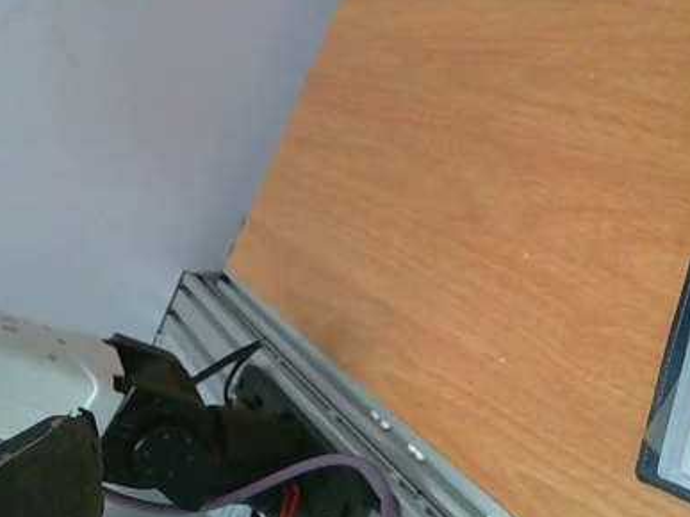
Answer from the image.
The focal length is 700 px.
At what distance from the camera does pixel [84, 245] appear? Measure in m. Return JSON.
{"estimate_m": 0.726}
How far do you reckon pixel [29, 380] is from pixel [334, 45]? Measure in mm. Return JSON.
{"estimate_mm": 411}
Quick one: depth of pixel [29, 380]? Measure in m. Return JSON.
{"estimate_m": 0.389}
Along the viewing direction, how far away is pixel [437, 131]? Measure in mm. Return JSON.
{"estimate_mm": 495}
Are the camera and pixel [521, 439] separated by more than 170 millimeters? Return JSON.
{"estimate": true}
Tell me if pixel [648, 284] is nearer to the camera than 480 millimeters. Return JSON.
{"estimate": true}
